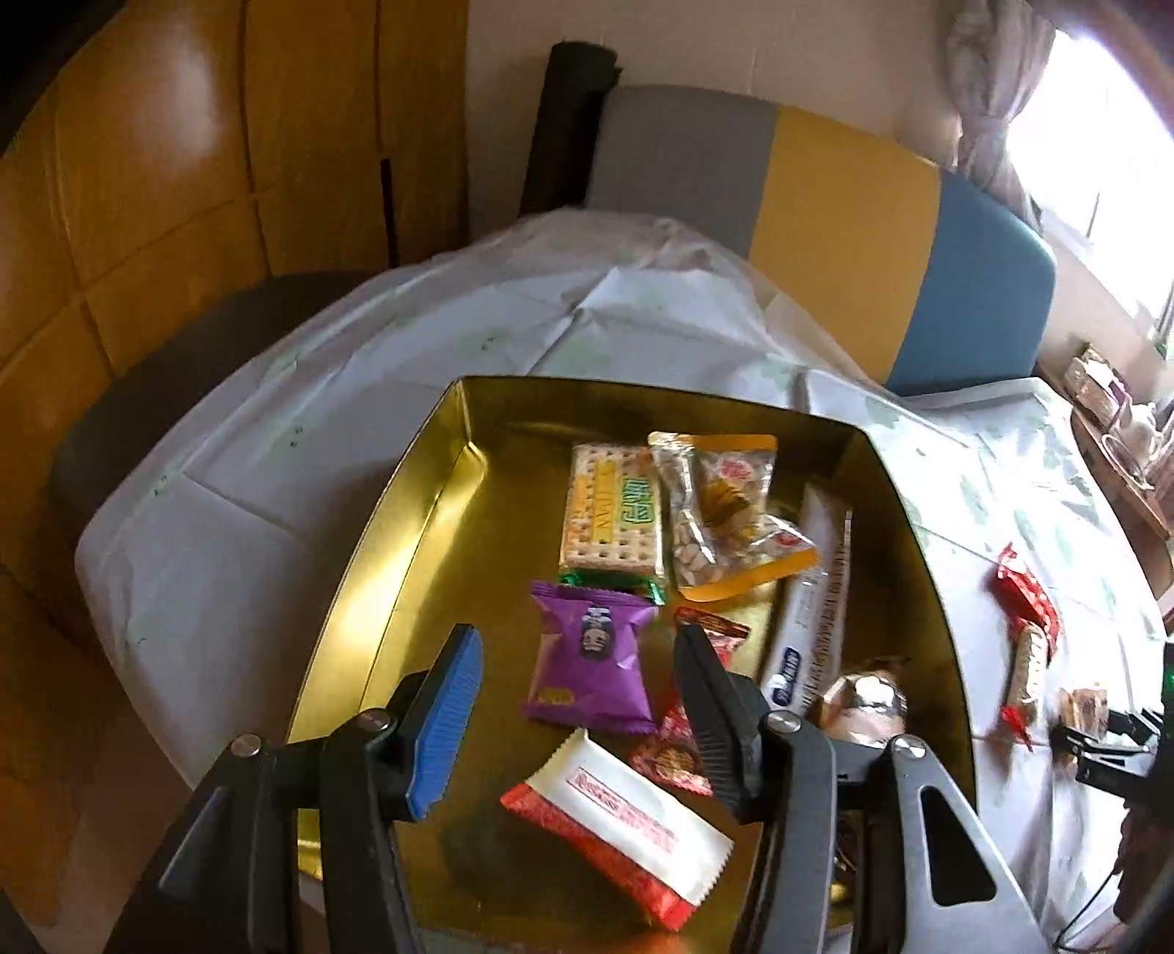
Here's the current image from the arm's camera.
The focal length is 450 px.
- Moving at the same steady speed straight from the camera, which could the gripper reach first, the white-and-red packet seen at (x=632, y=815) or the cracker pack?
(A) the white-and-red packet
(B) the cracker pack
- A
- If a banner gradually covered the image from the top down, which of the cracker pack or the purple packet seen at (x=594, y=667) would be hidden first?
(A) the purple packet
(B) the cracker pack
- B
